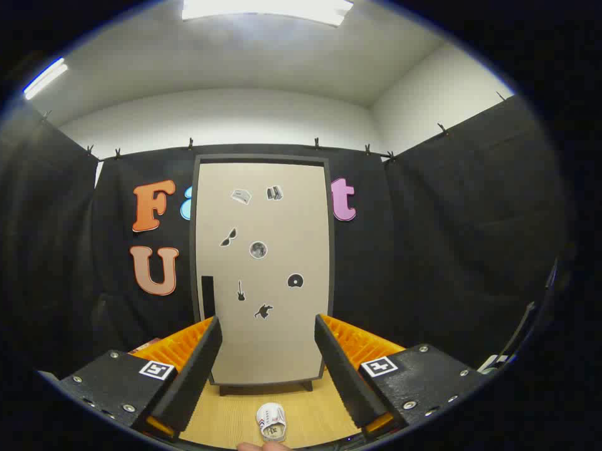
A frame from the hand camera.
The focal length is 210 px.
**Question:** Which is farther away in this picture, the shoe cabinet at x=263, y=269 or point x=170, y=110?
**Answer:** Point x=170, y=110

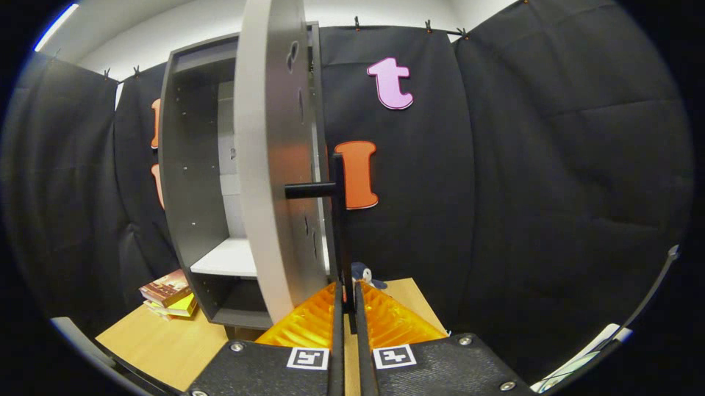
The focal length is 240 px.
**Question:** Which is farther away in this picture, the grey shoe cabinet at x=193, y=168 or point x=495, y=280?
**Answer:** Point x=495, y=280

